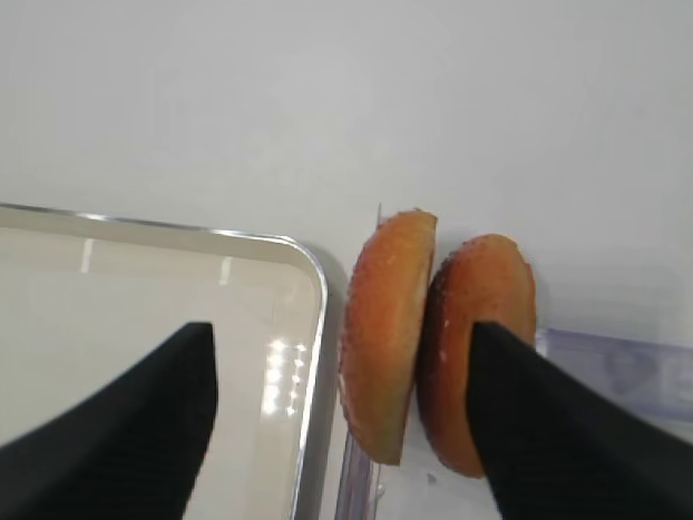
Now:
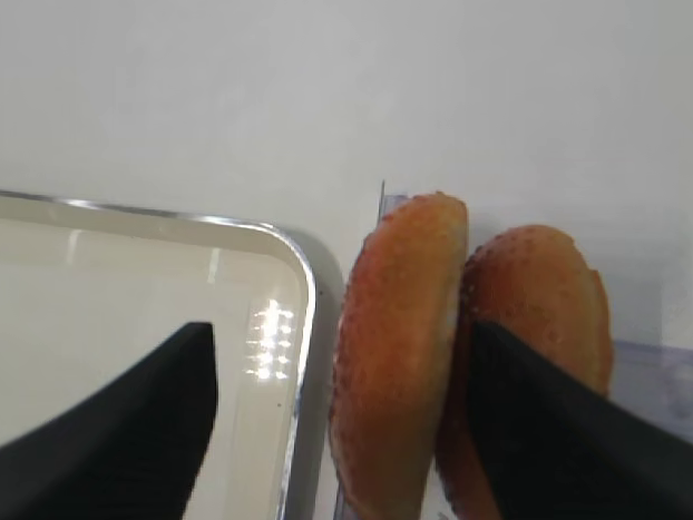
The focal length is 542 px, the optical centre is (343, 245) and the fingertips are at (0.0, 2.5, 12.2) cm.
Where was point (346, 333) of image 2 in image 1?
[350, 306]
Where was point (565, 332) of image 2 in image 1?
[503, 303]
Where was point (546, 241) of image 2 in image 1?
[495, 243]
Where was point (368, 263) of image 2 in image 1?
[365, 257]
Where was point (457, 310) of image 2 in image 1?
[426, 285]
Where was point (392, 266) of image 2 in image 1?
[382, 257]
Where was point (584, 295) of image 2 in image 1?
[518, 278]
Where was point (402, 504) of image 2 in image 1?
[391, 420]
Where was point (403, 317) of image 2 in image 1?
[389, 290]
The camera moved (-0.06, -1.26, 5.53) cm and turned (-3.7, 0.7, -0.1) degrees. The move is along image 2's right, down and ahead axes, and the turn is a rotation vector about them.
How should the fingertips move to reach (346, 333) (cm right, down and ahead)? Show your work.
Same point in image 1: (350, 306)
Lens distortion: small
With the camera's turn undone = (350, 306) rotated by (3.7, -0.7, 0.1) degrees = (343, 271)
Parallax in y = 271 - 333 = -62 px
Pixels from centre = 271 - 245 = 26 px
Depth = (focal length · move down - pixels from centre · move ahead) / parallax = (542 · (-1.26) - 26 · 5.53) / (-62) = (-682.92 - 143.78) / (-62) = -826.7 / (-62) = 13.3 cm
Right of the camera = (x - centre x) · depth / focal length = (346 - 343) · 13.3 / 542 = 0.1 cm
Down from the camera = (y - centre y) · depth / focal length = (333 - 245) · 13.3 / 542 = 2.2 cm
From the fingertips = (right, down, depth) - fingertips = (0.1, 2.2, 13.3) - (0.0, 2.5, 12.2) = (0.1, -0.3, 1.1) cm
Would the fingertips close on that exact spot? maybe
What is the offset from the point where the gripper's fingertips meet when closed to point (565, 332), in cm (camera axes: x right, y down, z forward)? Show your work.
Same point in image 1: (503, 303)
Lens distortion: small
With the camera's turn undone = (503, 303) rotated by (3.7, -0.7, 0.1) degrees = (495, 268)
Parallax in x = 495 - 565 = -70 px
Pixels from centre = 495 - 343 = 152 px
Depth = (focal length · move right - pixels from centre · move ahead) / parallax = (542 · (-0.06) - 152 · 5.53) / (-70) = (-32.52 - 840.56) / (-70) = -873.08 / (-70) = 12.5 cm
Right of the camera = (x - centre x) · depth / focal length = (565 - 343) · 12.5 / 542 = 5.1 cm
Down from the camera = (y - centre y) · depth / focal length = (332 - 245) · 12.5 / 542 = 2.0 cm
From the fingertips = (right, down, depth) - fingertips = (5.1, 2.0, 12.5) - (0.0, 2.5, 12.2) = (5.1, -0.5, 0.3) cm
Would the fingertips close on that exact spot? no
